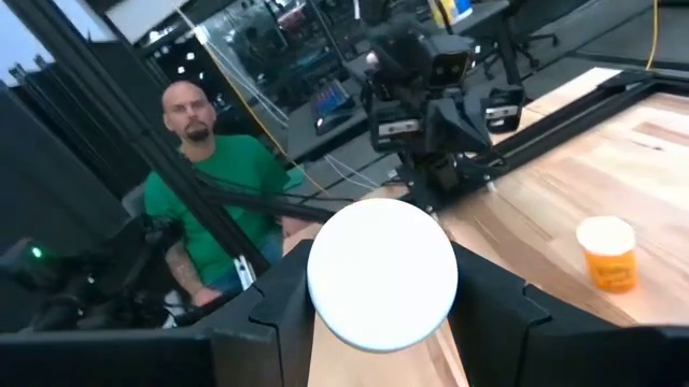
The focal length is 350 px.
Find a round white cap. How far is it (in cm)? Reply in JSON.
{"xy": [381, 269], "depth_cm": 8.1}
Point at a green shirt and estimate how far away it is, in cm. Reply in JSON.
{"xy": [242, 165], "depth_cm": 134.5}
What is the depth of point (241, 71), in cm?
326.3
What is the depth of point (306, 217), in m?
0.565
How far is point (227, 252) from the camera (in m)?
0.574
